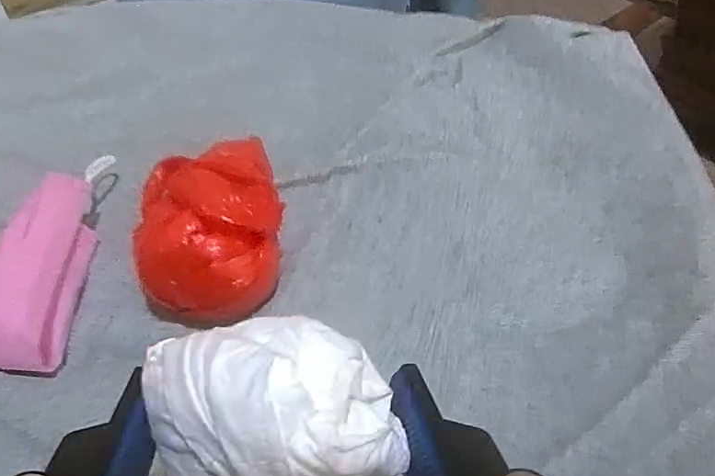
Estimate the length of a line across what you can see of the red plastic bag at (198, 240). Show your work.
Real size: about 5.5 cm
Endpoints: (134, 260), (282, 215)
Apparent size = sqrt((282 - 134)^2 + (260 - 215)^2) = 155 px
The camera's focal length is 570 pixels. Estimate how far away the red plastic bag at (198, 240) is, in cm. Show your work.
Depth = focal length * real size / apparent size = 570 * 5.5 / 155 = 20.2 cm
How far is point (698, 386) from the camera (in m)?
0.127
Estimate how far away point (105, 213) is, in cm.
26.0
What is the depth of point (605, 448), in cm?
13.4
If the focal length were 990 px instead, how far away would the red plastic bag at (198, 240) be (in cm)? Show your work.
Depth = focal length * real size / apparent size = 990 * 5.5 / 155 = 35.1 cm
